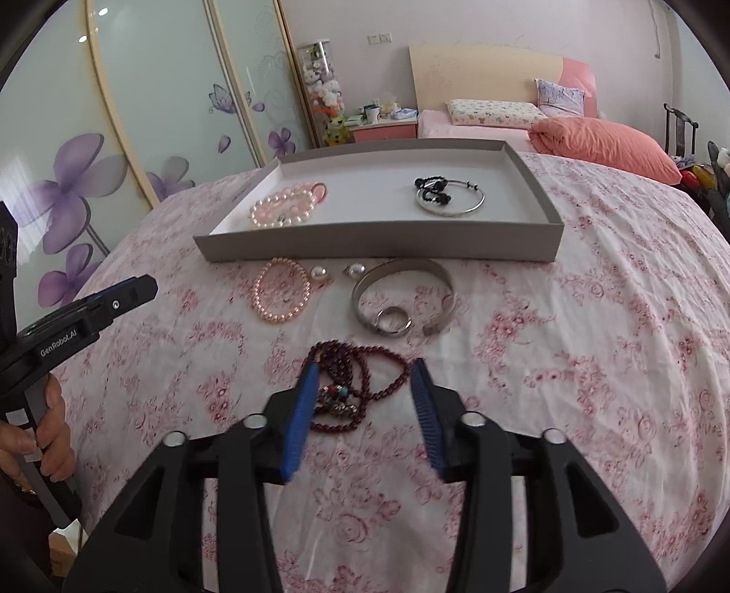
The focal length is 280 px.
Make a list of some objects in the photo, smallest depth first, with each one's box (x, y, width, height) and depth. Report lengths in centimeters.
1. dark red bead bracelet: [302, 341, 107, 93]; 16.1 cm
2. pink pearl bracelet: [254, 257, 57, 66]; 19.5 cm
3. silver bangle: [416, 180, 69, 37]; 25.7 cm
4. pink pearl bracelet: [250, 182, 78, 47]; 28.9 cm
5. floral pillow: [447, 99, 99, 31]; 127.8 cm
6. pink nightstand: [349, 117, 68, 26]; 169.7 cm

